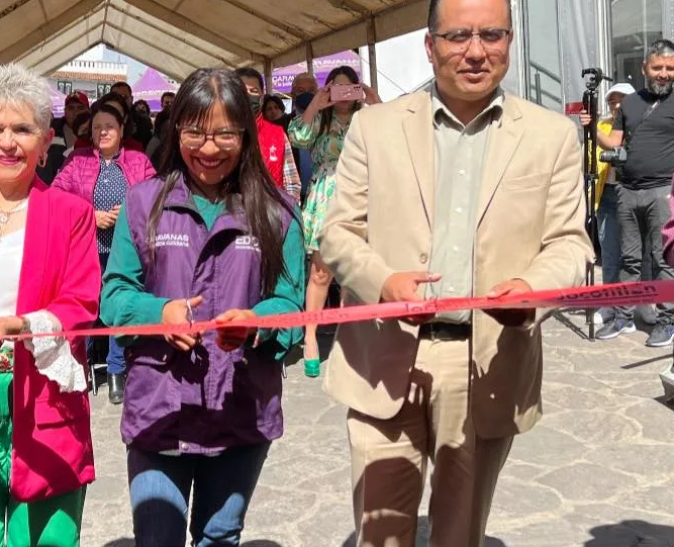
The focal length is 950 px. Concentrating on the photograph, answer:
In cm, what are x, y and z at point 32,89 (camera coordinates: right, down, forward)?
(-86, -52, 264)

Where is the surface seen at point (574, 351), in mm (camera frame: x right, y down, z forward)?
(1883, 620, 7674)

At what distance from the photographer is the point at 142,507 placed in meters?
2.59

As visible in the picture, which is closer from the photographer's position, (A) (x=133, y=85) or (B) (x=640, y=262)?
(B) (x=640, y=262)

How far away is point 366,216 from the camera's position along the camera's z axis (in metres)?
2.66

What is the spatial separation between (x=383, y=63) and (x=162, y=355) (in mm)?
12763

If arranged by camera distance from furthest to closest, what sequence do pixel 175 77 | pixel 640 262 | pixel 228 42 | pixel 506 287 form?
pixel 175 77 → pixel 228 42 → pixel 640 262 → pixel 506 287

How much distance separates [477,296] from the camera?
2484mm

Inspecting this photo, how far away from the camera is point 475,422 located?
8.50 ft

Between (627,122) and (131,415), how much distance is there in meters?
5.94

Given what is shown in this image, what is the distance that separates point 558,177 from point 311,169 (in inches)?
214

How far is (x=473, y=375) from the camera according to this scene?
101 inches

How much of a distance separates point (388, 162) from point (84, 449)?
117 cm

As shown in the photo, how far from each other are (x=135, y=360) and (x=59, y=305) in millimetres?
259

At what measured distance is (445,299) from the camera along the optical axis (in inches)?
92.8

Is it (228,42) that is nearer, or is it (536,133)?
(536,133)

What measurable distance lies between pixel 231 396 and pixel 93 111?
4549 mm

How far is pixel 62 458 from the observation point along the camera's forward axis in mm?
2579

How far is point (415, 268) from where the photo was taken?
254 centimetres

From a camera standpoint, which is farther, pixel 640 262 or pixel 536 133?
pixel 640 262

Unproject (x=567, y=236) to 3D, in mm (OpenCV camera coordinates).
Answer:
(615, -100, 2583)

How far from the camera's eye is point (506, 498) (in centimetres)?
465

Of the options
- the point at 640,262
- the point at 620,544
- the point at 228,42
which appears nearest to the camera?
the point at 620,544
